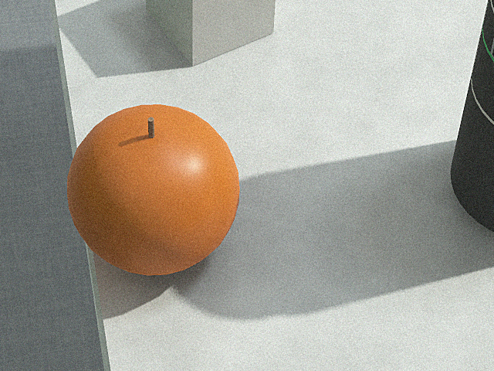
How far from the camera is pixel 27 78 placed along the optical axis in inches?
59.32

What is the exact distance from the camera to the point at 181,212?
0.539m

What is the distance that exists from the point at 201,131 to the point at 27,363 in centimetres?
75.7

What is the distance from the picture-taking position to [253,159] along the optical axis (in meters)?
0.631

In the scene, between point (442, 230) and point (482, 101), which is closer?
point (482, 101)

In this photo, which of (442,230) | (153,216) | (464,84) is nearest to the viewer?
(153,216)

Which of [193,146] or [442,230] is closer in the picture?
[193,146]

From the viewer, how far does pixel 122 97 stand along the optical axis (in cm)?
65.5

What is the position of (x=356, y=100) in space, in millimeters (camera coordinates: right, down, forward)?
(54, -42, 658)

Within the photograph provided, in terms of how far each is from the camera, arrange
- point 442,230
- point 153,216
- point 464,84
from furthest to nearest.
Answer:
point 464,84 > point 442,230 > point 153,216

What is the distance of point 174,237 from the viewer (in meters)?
0.543

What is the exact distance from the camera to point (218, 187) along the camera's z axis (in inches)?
21.61

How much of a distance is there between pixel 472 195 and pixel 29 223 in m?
0.843

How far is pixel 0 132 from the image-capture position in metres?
1.452

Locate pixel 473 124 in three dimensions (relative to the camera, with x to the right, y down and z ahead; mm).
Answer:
(98, -26, 574)

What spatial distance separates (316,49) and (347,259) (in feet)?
0.441

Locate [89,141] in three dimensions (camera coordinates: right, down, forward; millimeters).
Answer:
(-66, -19, 556)

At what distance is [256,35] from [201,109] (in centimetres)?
5.6

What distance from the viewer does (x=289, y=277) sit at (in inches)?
23.09

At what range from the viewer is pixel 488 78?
54.7 cm

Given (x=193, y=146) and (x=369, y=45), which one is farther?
(x=369, y=45)

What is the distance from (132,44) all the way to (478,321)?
0.759 feet

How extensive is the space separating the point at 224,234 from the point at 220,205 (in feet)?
0.059
